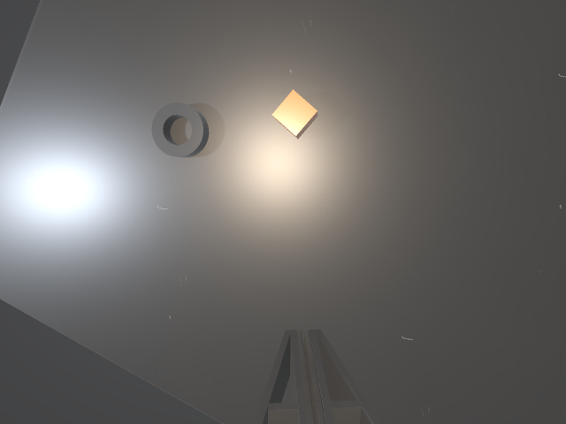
<question>What's the camera depth reading for the spot at pixel x=233, y=123?
[a] 39.8 centimeters [b] 71.6 centimeters</question>
<answer>[a]</answer>
<question>Estimate the camera's range to the block at x=295, y=114.
[a] 35.9 centimeters [b] 16.6 centimeters [c] 7.6 centimeters</question>
<answer>[a]</answer>
<question>Quick one: depth of the spot at pixel x=158, y=332?
[a] 43.2 centimeters [b] 27.7 centimeters</question>
<answer>[a]</answer>
<question>What's the range from the camera to the spot at pixel x=177, y=266?
[a] 66.5 centimeters [b] 42.1 centimeters</question>
<answer>[b]</answer>
<question>Say which is nearer to the lens: the spot at pixel x=79, y=385 or the spot at pixel x=108, y=1.
[a] the spot at pixel x=108, y=1 [b] the spot at pixel x=79, y=385</question>
<answer>[a]</answer>
<question>Find the distance between the spot at pixel x=141, y=229 and the camera.
[a] 42.2 centimeters [b] 19.7 centimeters [c] 9.2 centimeters</question>
<answer>[a]</answer>
<question>How far off is the spot at pixel x=462, y=185 from whoever took this picture?
[a] 53.9 centimeters [b] 26.7 centimeters [c] 37.9 centimeters</question>
<answer>[c]</answer>
